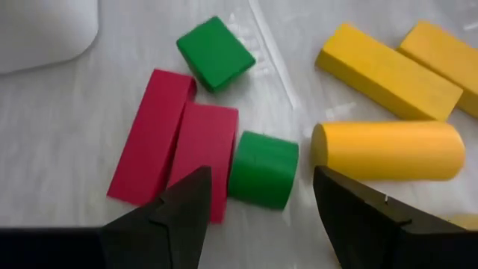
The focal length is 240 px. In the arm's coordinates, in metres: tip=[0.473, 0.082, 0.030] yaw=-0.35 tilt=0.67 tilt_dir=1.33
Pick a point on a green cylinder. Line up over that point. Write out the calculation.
Green cylinder: at (263, 168)
Spot straight below the gripper: (261, 176)
Gap right in the picture ≈ 0.001 m
Gap up in the picture ≈ 0.005 m
Picture right, in the arm's axes = (cos(yaw), sin(yaw)) = (cos(-0.35), sin(-0.35)) = (0.939, -0.343)
Picture up, in the arm's axes = (-sin(yaw), cos(yaw)) = (0.343, 0.939)
Move = gap right × picture right + gap up × picture up = 0.001 × (0.939, -0.343) + 0.005 × (0.343, 0.939) = (0.003, 0.004) m
Goal = tip + move = (0.473, 0.082) + (0.003, 0.004) = (0.476, 0.086) m
Length of the move = √(0.003² + 0.004²) = 0.005 m
Lined up to begin with (within 0.02 m)? 0.005 < 0.02, so yes
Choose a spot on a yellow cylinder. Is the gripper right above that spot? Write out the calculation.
Yellow cylinder: at (388, 149)
Spot straight below the gripper: (261, 176)
Gap right in the picture ≈ 0.058 m
Gap up in the picture ≈ 0.011 m
Picture right, in the arm's axes = (cos(yaw), sin(yaw)) = (cos(-0.35), sin(-0.35)) = (0.939, -0.343)
Picture up, in the arm's axes = (-sin(yaw), cos(yaw)) = (0.343, 0.939)
Move = gap right × picture right + gap up × picture up = 0.058 × (0.939, -0.343) + 0.011 × (0.343, 0.939) = (0.058, -0.010) m
Goal = tip + move = (0.473, 0.082) + (0.058, -0.010) = (0.531, 0.072) m
Length of the move = √(0.058² + (-0.010)²) = 0.059 m
Lined up (within 0.02 m)? 0.059 ≥ 0.02, so no
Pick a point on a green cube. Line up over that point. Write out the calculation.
Green cube: at (215, 51)
Spot straight below the gripper: (261, 176)
Gap right in the picture ≈ -0.023 m
Gap up in the picture ≈ 0.069 m
Picture right, in the arm's axes = (cos(yaw), sin(yaw)) = (cos(-0.35), sin(-0.35)) = (0.939, -0.343)
Picture up, in the arm's axes = (-sin(yaw), cos(yaw)) = (0.343, 0.939)
Move = gap right × picture right + gap up × picture up = -0.023 × (0.939, -0.343) + 0.069 × (0.343, 0.939) = (0.002, 0.073) m
Goal = tip + move = (0.473, 0.082) + (0.002, 0.073) = (0.475, 0.155) m
Length of the move = √(0.002² + 0.073²) = 0.073 m
Lined up to begin with (within 0.02 m)? 0.073 ≥ 0.02, so no
